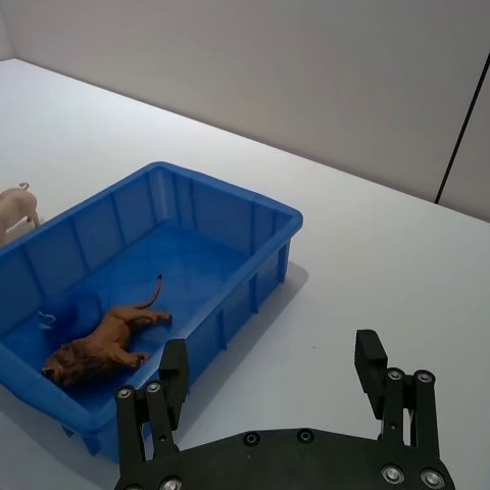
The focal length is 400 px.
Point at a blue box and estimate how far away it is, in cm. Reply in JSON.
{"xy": [216, 239], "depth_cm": 43.4}
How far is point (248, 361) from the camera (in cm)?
32.5
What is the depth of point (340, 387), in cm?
31.0
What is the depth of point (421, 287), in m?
0.40
